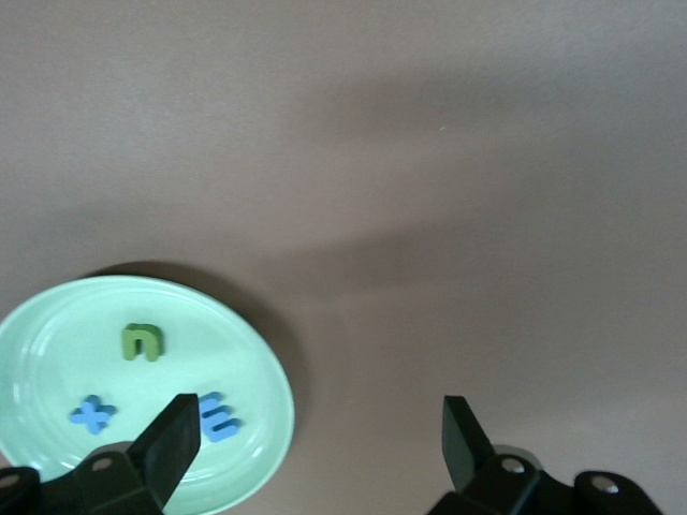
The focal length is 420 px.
**gripper has to go left to reach the pale green plate near 43,323? Reply YES or NO.**
YES

**How far is the pale green plate near 43,323 beyond where the jaws currently end, along the gripper axis?**
102 mm

**I'm the arm. In my wrist camera, how far is the pale green plate near 43,323 above or below where I'm pointing?**
14 mm up

